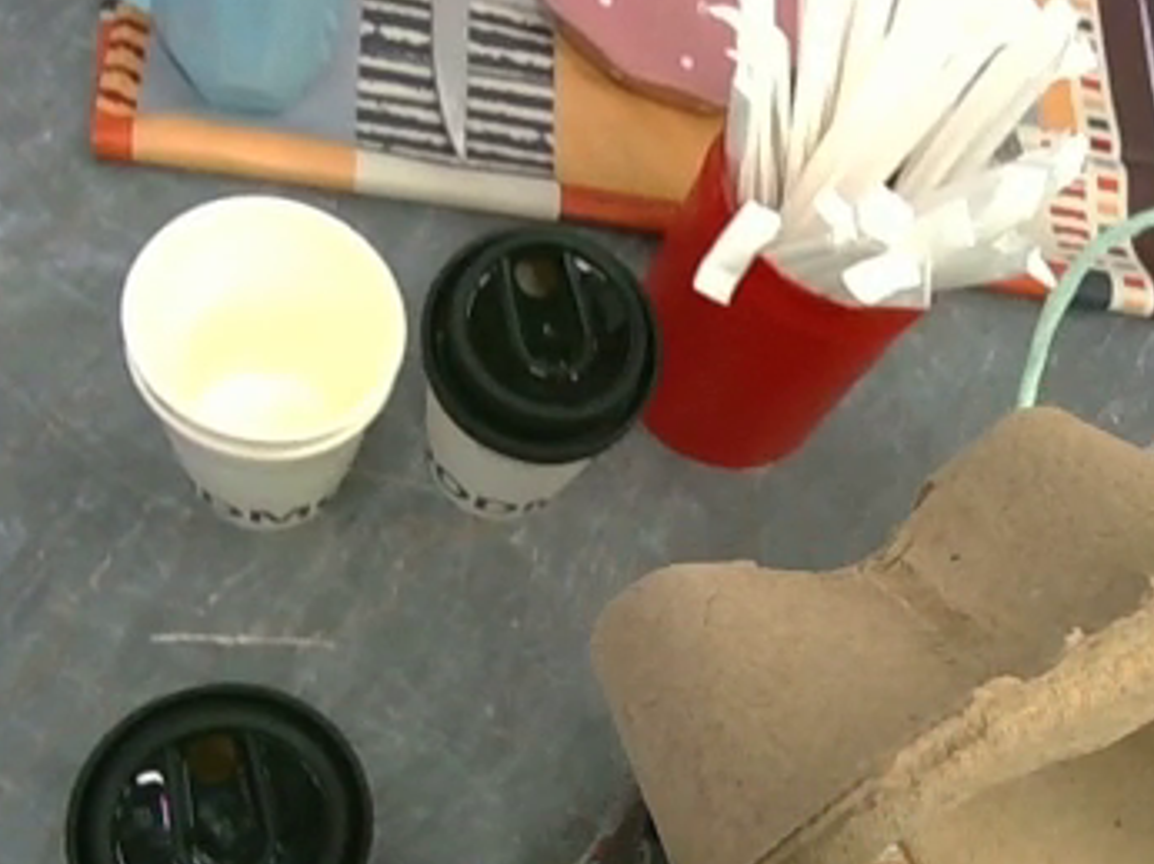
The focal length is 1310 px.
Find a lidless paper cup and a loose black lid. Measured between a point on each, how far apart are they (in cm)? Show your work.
Lidless paper cup: at (265, 345), depth ≈ 43.1 cm
Loose black lid: at (221, 822), depth ≈ 39.0 cm
Difference in the image plane ≈ 15.2 cm
Depth difference = 43.1 - 39.0 = 4.1 cm
Straight-line distance = √(difference in the image plane² + depth difference²) = √(15.2² + 4.1²) = 15.7 cm
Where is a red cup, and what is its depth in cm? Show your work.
Location: (768, 361)
Edge pixels: (656, 260), (829, 411)
Apparent size = √((829 - 656)² + (411 - 260)²) = 230 px
Actual size ≈ 9.6 cm
Distance from the camera = focal length × actual size / apparent size = 1310 × 9.6 / 230 = 54.7 cm
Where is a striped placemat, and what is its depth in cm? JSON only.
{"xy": [551, 128], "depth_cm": 62.8}
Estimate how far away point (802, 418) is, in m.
0.570
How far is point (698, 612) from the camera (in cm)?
11.2
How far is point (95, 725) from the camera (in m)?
0.500
